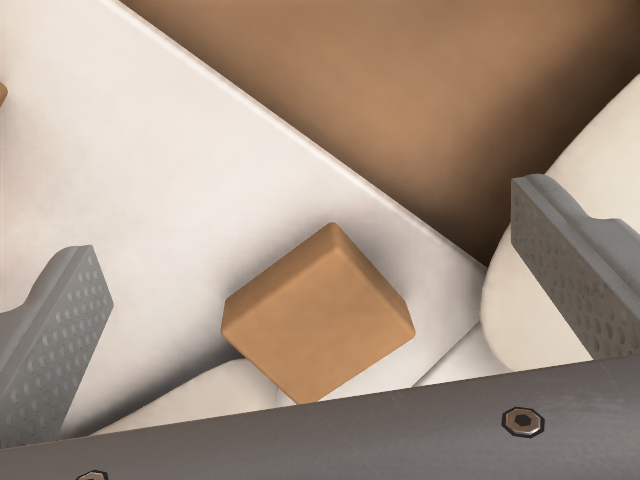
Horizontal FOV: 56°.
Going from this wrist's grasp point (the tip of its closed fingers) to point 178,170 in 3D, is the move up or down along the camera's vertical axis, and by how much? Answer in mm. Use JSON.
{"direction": "up", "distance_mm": 21}

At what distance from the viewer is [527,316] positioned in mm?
186

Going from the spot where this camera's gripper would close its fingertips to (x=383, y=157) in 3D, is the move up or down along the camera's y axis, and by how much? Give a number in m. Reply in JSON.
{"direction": "up", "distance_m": 0.027}

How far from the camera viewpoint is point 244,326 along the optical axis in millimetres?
177

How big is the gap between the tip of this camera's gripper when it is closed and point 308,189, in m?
0.021

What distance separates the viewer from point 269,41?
0.174 m

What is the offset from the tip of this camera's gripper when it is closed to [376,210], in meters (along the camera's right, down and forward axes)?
(0.021, -0.010, 0.018)

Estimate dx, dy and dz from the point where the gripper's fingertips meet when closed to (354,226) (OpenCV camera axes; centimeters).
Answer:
(1.4, -0.5, 2.0)

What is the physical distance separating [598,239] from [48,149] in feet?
0.465

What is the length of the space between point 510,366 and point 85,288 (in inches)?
5.15

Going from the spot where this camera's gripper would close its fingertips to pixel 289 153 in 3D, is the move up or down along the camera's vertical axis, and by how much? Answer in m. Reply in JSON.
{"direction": "up", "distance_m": 0.025}

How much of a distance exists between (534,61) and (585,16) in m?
0.018

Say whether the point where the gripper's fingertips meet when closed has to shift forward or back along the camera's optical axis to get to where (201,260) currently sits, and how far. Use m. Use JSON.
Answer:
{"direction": "forward", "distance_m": 0.023}

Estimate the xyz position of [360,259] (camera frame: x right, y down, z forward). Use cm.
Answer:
(1.2, 0.6, 18.0)

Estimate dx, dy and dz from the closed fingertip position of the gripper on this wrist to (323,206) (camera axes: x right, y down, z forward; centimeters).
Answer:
(0.5, -1.1, 1.7)

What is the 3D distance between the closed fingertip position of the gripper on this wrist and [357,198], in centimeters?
2.6

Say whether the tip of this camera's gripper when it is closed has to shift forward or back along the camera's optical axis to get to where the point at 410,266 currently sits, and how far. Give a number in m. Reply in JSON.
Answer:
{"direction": "forward", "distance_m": 0.028}

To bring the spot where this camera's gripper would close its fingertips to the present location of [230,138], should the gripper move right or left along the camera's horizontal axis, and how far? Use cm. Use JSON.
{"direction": "left", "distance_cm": 2.1}

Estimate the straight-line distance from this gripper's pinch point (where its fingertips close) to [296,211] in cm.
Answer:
2.0

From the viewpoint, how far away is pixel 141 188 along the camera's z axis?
17.5 cm
